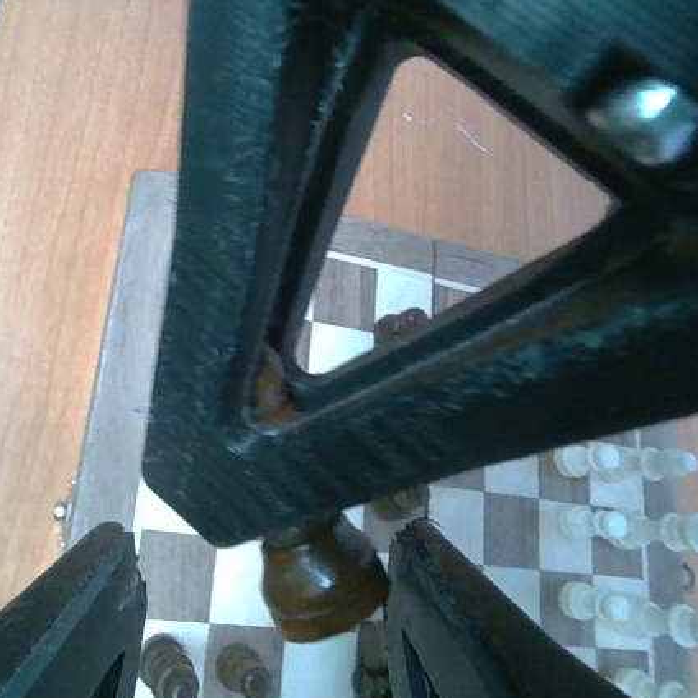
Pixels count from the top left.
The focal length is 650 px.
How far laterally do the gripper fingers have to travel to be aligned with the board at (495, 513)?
4.0 in right.
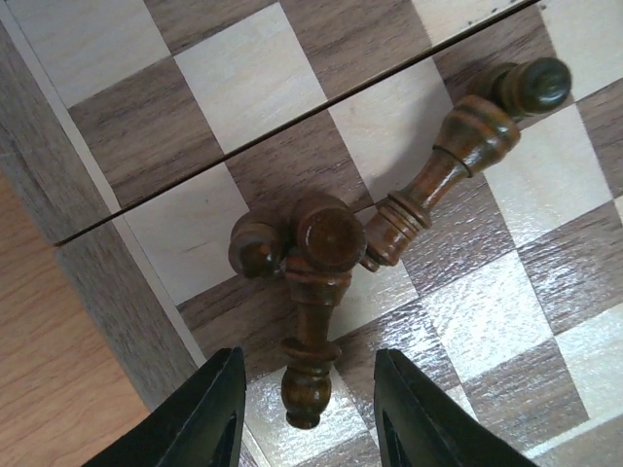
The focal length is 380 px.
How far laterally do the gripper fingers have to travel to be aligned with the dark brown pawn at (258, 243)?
0.4 in left.
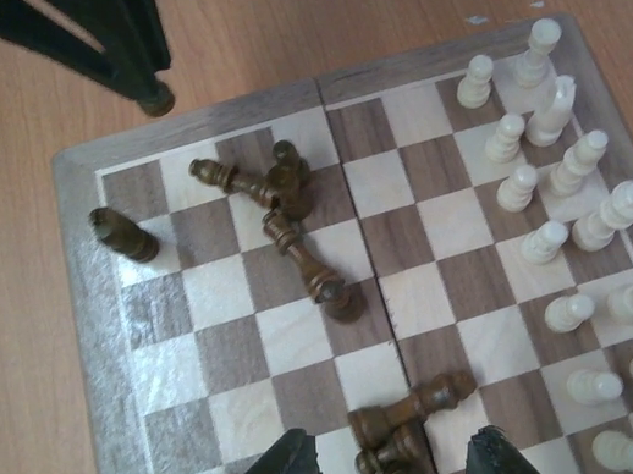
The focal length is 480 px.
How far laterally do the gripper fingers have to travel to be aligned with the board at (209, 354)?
3.3 in left.
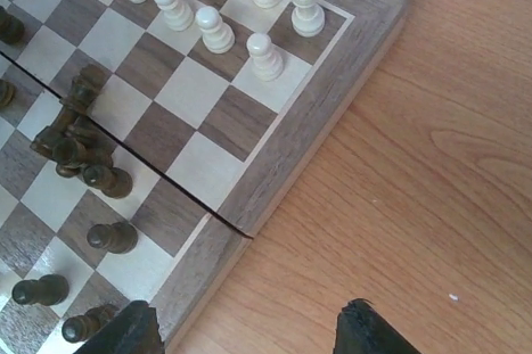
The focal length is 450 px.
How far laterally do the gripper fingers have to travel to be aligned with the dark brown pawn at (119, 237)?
2.4 in left.
